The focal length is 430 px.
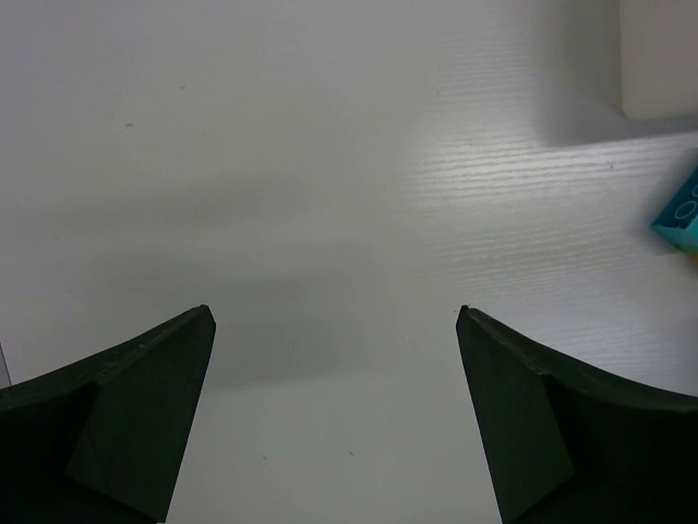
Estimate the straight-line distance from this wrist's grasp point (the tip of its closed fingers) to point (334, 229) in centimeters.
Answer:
13.5

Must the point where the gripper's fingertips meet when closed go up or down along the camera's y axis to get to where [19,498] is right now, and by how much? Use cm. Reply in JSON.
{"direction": "down", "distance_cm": 1.8}

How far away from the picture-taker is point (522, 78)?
261 mm

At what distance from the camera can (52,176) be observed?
0.900 ft

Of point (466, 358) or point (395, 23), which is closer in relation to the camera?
point (466, 358)

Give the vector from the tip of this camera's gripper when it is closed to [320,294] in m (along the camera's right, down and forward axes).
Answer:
(-0.015, 0.003, 0.136)

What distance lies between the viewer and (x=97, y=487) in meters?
0.084

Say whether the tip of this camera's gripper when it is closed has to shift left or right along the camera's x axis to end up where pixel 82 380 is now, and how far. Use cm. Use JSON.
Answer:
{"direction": "left", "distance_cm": 4.7}

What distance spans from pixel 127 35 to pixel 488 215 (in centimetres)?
25.1

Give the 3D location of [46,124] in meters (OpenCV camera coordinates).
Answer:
(-0.195, -0.087, 0.269)

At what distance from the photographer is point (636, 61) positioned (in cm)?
23.9

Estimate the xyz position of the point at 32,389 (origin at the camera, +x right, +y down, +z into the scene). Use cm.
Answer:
(-6.1, 2.4, 8.0)

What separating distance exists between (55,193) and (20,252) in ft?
0.157

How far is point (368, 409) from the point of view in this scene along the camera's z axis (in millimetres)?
298

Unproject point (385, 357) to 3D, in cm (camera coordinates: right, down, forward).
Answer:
(2.2, 6.5, 29.1)

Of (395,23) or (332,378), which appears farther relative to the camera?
(332,378)

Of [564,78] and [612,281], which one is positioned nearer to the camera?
[564,78]

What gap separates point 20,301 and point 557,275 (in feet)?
1.190

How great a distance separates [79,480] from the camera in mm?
78

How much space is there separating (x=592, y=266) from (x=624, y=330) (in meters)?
0.050

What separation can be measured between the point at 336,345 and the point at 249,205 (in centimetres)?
10.9

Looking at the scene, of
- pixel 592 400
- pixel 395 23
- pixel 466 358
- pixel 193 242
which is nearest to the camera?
pixel 592 400

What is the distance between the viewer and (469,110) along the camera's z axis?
0.867ft

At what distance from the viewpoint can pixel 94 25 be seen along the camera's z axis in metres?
0.259

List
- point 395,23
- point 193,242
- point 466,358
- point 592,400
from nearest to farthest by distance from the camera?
1. point 592,400
2. point 466,358
3. point 395,23
4. point 193,242

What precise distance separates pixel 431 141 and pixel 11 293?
0.298m

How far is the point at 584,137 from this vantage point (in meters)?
0.266
